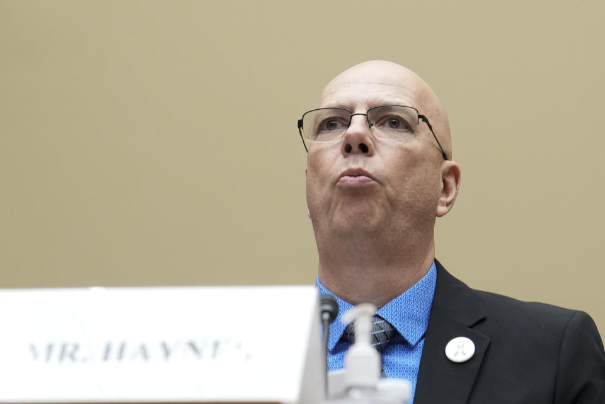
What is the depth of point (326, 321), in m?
3.022
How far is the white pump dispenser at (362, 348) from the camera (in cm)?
261.7
